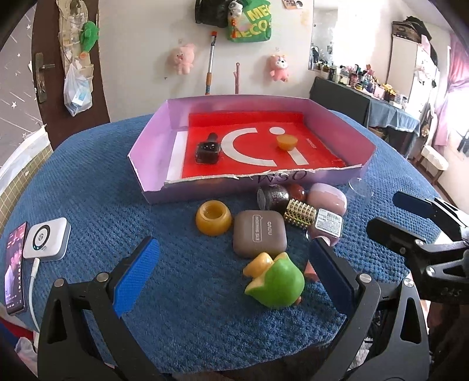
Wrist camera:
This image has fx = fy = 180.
Farther one, the box seen at (152, 193) or the case seen at (259, 234)?
From the camera's viewpoint, the farther of the box seen at (152, 193) and the case seen at (259, 234) is the box.
The jar seen at (213, 217) — how wide is it in reality? Report lengths in meters.
Edge to edge, the jar seen at (213, 217) spans 0.036 m.
How far does the camera sit from the toy seen at (275, 283)? Report lengths in meters.
Seen from the camera, the toy seen at (275, 283) lies at a depth of 0.108 m.
As seen in the photo, which lies farther from the camera: the cap seen at (286, 142) or the jar seen at (213, 217)?
In terms of distance to the camera, between the cap seen at (286, 142) and the jar seen at (213, 217) the larger belongs to the cap.
Range to the watch seen at (207, 151)? Report lengths in meters.
The watch seen at (207, 151) lies at roughly 0.252 m from the camera.
